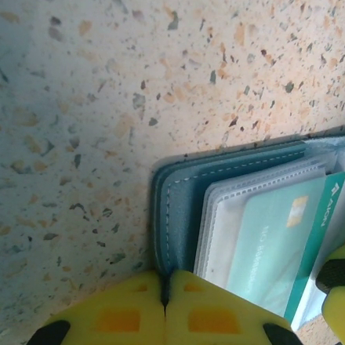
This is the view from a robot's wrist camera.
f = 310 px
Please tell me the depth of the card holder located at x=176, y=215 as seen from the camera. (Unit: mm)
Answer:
81
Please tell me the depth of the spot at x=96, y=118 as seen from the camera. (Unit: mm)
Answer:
62
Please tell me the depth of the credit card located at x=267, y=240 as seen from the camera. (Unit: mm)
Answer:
98
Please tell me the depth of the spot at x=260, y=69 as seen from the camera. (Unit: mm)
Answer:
83
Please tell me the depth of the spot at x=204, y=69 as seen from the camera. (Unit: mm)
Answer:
73
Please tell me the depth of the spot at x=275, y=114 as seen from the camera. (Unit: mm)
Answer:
94
